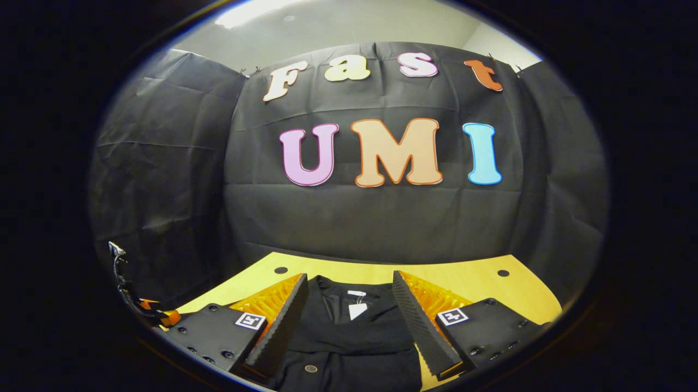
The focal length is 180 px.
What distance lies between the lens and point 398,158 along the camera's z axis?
2.158 ft

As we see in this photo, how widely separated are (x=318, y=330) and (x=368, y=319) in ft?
0.40

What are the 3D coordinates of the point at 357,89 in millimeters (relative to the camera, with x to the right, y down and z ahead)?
(57, -646, 644)

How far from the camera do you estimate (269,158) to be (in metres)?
0.81

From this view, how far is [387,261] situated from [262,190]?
2.386ft

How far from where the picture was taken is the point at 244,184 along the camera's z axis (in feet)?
2.89

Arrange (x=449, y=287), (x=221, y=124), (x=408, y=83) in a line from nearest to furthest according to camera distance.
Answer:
1. (x=449, y=287)
2. (x=408, y=83)
3. (x=221, y=124)

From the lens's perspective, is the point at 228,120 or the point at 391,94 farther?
the point at 228,120

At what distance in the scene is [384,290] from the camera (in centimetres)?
46.5

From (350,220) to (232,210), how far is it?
0.73m

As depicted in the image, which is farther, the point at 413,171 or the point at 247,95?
the point at 247,95

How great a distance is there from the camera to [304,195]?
78.9 centimetres

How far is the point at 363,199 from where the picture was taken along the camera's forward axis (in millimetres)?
722

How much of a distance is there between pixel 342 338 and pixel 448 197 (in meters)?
0.65

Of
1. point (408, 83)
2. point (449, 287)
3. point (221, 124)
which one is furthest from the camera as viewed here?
point (221, 124)

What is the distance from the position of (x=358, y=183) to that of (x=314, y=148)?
269mm

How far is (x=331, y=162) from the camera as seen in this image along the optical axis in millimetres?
733

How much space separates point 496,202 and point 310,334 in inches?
32.84

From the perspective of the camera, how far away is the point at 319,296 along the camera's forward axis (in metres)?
0.44

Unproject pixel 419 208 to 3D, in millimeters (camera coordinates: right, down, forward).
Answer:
(291, -19, 668)

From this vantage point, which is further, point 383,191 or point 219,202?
point 219,202

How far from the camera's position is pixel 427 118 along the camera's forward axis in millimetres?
592
